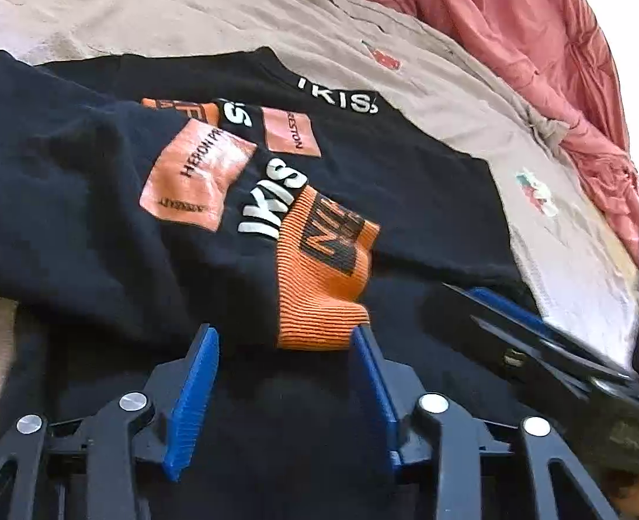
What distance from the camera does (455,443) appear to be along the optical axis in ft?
0.213

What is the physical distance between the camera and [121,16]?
0.237 m

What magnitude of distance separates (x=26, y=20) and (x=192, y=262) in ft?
0.972

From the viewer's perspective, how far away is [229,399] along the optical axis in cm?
13.5

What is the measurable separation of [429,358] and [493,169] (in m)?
0.325

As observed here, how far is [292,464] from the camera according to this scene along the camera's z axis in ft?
0.442

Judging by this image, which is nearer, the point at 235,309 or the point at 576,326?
the point at 235,309

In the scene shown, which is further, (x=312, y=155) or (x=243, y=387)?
(x=312, y=155)

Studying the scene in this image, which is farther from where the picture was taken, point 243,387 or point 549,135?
point 549,135

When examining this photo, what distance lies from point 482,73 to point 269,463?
2.295 ft

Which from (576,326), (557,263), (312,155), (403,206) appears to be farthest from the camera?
(557,263)

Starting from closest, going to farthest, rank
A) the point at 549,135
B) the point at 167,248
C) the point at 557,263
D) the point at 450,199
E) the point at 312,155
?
the point at 167,248 → the point at 312,155 → the point at 450,199 → the point at 557,263 → the point at 549,135

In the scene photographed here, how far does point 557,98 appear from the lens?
0.657m

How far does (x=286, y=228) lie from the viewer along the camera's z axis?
0.561 ft

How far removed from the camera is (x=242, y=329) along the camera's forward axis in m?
0.143

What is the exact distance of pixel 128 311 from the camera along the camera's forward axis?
12.3cm

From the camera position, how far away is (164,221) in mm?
140

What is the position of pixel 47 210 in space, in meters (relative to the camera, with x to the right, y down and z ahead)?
(-0.111, -0.020, 0.116)

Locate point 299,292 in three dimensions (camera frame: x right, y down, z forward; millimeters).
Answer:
(-9, 14, 159)

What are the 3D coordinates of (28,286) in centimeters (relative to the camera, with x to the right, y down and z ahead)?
(-10.5, 1.1, 10.0)

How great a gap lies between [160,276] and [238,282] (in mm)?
32

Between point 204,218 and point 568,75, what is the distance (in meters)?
1.112

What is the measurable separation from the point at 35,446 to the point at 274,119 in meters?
0.235
